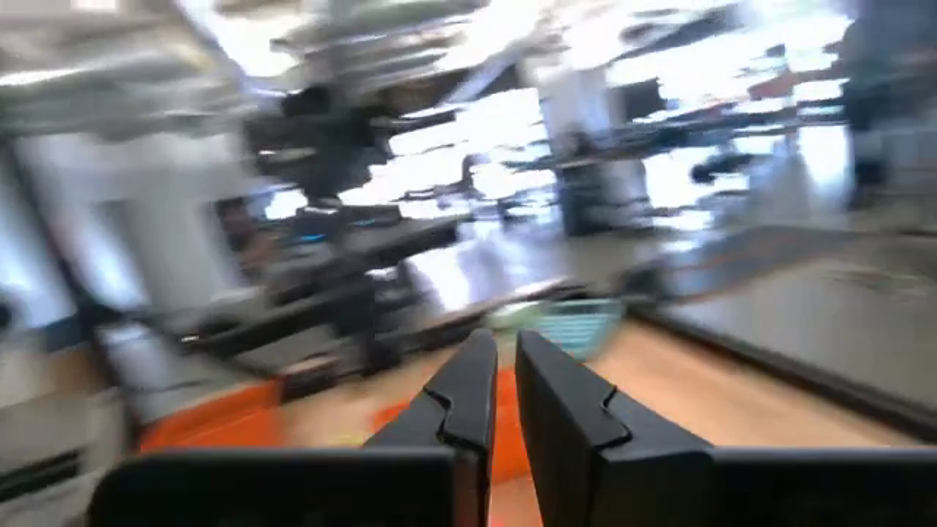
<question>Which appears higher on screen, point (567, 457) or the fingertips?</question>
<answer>the fingertips</answer>
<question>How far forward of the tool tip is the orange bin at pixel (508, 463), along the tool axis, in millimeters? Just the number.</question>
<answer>233</answer>
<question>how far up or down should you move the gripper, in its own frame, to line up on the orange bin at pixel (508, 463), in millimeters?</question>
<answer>down by 251</answer>
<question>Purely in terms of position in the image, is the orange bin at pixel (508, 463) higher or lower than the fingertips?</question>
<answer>lower</answer>
